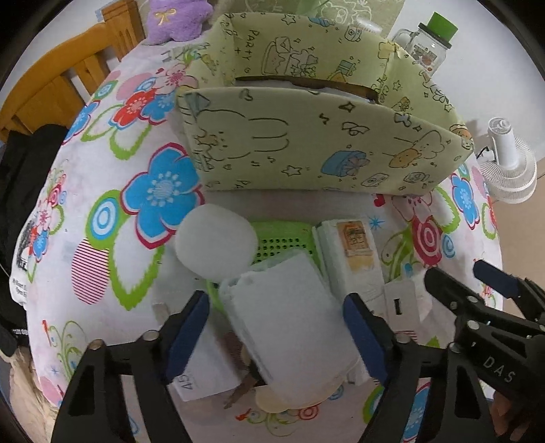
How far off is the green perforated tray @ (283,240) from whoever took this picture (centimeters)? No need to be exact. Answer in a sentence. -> The green perforated tray @ (283,240) is at a depth of 15 cm.
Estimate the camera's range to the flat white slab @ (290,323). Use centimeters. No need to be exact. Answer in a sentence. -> The z-distance from the camera to the flat white slab @ (290,323) is 10 cm.
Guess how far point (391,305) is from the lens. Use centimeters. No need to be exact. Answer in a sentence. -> In this image, the depth of point (391,305) is roughly 13 cm.
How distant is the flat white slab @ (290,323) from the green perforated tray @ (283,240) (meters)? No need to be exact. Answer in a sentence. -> In the real scene, the green perforated tray @ (283,240) and the flat white slab @ (290,323) are separated by 0.07 m, point to point.
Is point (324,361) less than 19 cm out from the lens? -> Yes.
